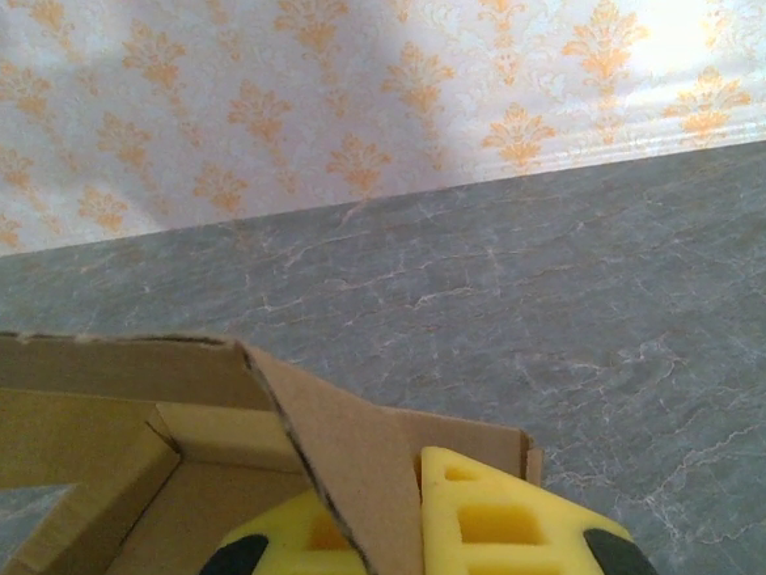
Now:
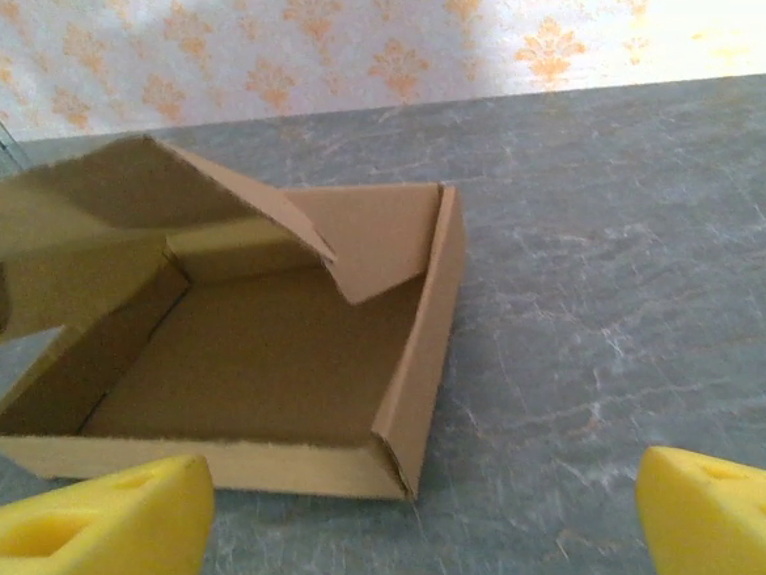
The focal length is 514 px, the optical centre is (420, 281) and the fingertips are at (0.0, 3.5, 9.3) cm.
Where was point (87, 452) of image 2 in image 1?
out of view
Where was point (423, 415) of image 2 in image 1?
out of view
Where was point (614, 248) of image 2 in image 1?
[634, 376]
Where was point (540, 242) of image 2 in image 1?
[547, 374]
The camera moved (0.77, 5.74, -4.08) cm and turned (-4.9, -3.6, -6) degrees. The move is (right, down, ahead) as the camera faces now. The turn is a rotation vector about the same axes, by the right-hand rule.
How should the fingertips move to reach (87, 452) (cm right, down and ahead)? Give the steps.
Match in image 1: out of view, so can't triangulate
Depth by eye ≈ 21.1 cm
Right of the camera ≈ -13.9 cm
Down from the camera ≈ 7.1 cm
From the fingertips = (right, down, depth) - fingertips = (-13.9, 7.1, 21.1) - (0.0, 3.5, 9.3) = (-13.9, 3.6, 11.8) cm
If I closed now, would that point be between the fingertips? no
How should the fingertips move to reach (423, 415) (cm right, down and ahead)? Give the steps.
Match in image 1: out of view, so can't triangulate
Depth by eye ≈ 19.7 cm
Right of the camera = (x - centre x) × depth / focal length = (423 - 420) × 19.7 / 514 = 0.1 cm
Down from the camera = (y - centre y) × depth / focal length = (415 - 281) × 19.7 / 514 = 5.1 cm
From the fingertips = (right, down, depth) - fingertips = (0.1, 5.1, 19.7) - (0.0, 3.5, 9.3) = (0.1, 1.6, 10.4) cm
If I closed now, would that point be between the fingertips? no
